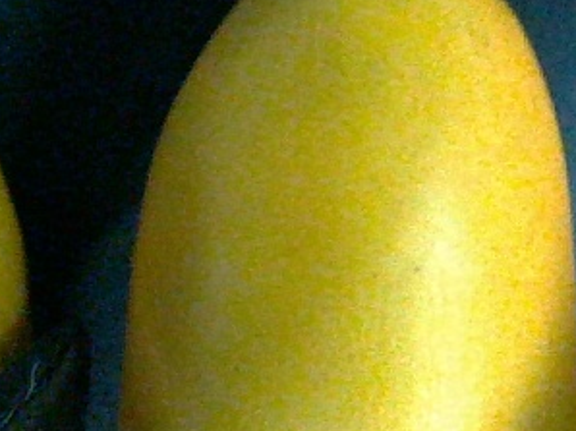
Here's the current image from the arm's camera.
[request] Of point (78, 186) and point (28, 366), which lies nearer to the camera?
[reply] Point (28, 366).
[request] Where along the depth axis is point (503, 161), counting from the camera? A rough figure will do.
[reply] 8 centimeters.
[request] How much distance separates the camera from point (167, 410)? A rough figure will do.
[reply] 8 centimeters.
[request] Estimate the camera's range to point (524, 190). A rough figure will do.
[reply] 8 centimeters.
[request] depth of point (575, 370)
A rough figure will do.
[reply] 9 centimeters.
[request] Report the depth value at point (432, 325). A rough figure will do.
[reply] 7 centimeters.
